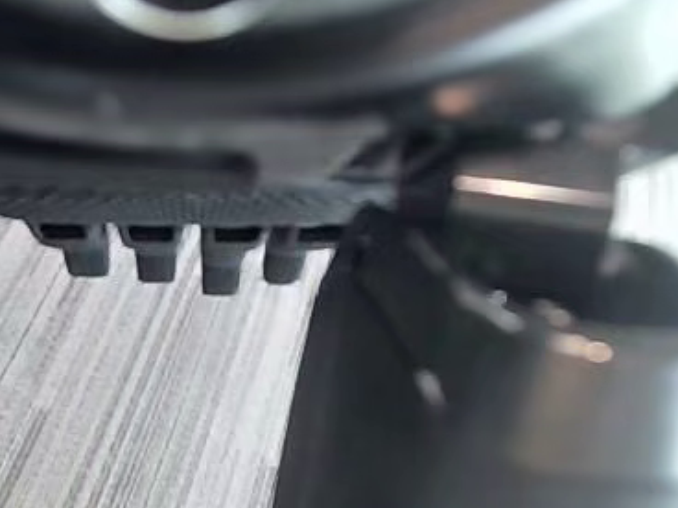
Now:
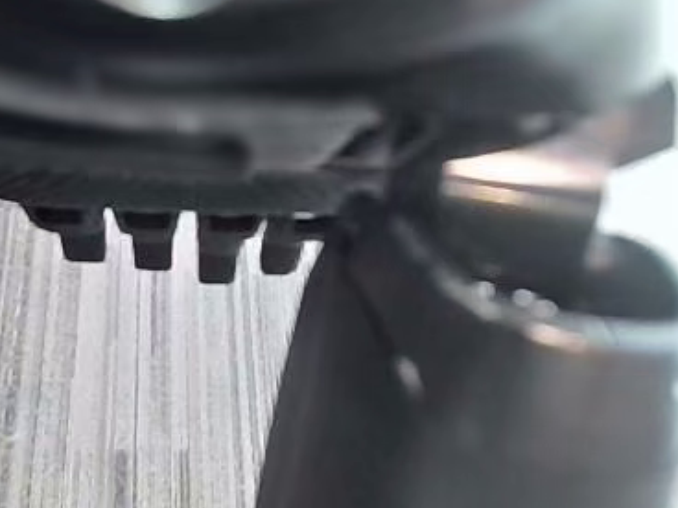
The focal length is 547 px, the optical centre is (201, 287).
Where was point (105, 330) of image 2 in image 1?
[23, 264]
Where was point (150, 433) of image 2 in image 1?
[19, 378]
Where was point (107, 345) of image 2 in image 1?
[18, 278]
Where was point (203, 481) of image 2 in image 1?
[50, 447]
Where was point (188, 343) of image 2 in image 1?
[99, 312]
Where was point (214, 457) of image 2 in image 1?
[72, 429]
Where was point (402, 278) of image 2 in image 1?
on the gripper
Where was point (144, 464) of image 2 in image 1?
out of view
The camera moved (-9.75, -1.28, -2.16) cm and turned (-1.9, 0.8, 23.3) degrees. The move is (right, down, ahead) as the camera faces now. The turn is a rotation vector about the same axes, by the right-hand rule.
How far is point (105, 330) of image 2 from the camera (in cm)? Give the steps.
Match in image 1: (23, 264)
Lens distortion: small
With the camera's turn undone = (23, 264) rotated by (1.9, -0.8, -23.3) degrees = (17, 320)
Parallax in x = 17 - 105 = -88 px
Pixels from centre = 17 - 201 = -184 px
Depth = (focal length × move right - pixels from centre × move ahead) / parallax = (547 × (-9.75) - (-184) × (-2.16)) / (-88) = (-5333.25 - 397.44) / (-88) = -5730.69 / (-88) = 65.1 cm
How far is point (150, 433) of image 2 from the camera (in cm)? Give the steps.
Match in image 1: (19, 378)
Lens distortion: small
With the camera's turn undone = (19, 378) rotated by (1.9, -0.8, -23.3) degrees = (59, 426)
Parallax in x = 59 - 150 = -91 px
Pixels from centre = 59 - 201 = -142 px
Depth = (focal length × move right - pixels from centre × move ahead) / parallax = (547 × (-9.75) - (-142) × (-2.16)) / (-91) = (-5333.25 - 306.72) / (-91) = -5639.97 / (-91) = 62.0 cm
